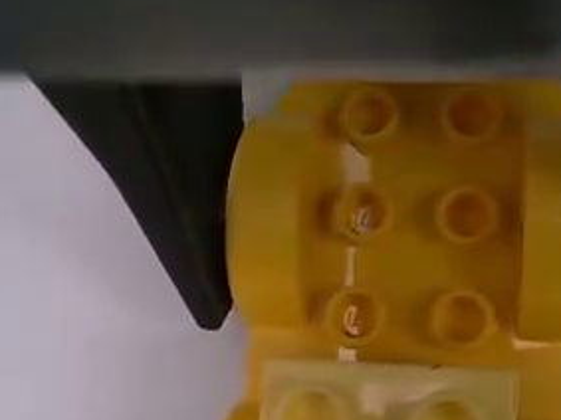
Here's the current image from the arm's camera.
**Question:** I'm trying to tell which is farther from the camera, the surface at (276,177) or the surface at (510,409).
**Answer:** the surface at (276,177)

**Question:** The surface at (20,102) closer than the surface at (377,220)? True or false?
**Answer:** false

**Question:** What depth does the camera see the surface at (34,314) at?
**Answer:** 15.6 cm

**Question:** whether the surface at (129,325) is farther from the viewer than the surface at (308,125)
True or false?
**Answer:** true

